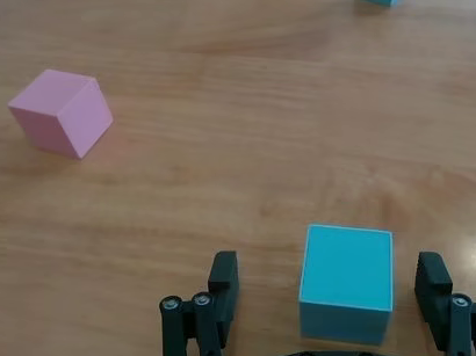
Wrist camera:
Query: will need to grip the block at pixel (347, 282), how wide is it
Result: 3 cm
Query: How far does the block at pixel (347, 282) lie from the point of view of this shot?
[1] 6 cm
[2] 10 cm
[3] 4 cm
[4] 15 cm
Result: [4]
